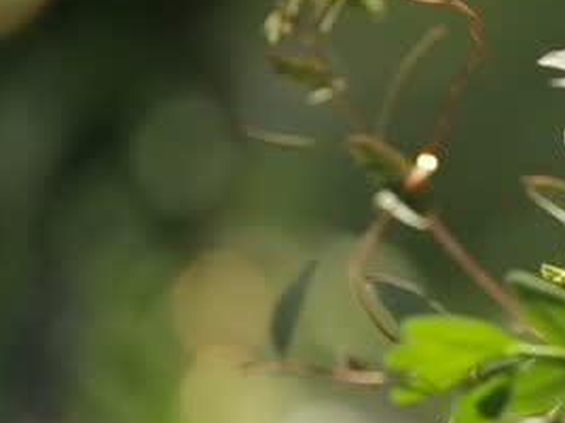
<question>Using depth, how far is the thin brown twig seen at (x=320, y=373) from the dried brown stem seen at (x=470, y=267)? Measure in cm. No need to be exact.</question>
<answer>5</answer>
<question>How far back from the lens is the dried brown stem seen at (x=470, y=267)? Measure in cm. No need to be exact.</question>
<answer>55</answer>
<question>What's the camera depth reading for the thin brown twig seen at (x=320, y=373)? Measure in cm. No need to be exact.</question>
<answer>58</answer>
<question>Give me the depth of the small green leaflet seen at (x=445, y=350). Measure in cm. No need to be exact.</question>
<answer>49</answer>
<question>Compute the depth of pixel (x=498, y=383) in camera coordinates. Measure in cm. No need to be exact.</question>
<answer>50</answer>
